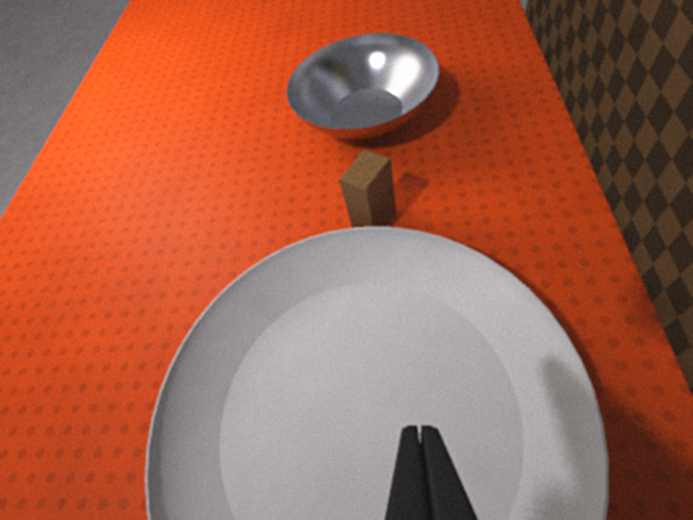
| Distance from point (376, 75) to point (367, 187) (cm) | 20.3 |
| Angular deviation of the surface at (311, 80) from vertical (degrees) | 39 |
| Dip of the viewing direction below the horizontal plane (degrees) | 56 |
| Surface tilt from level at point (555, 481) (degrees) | 28 |
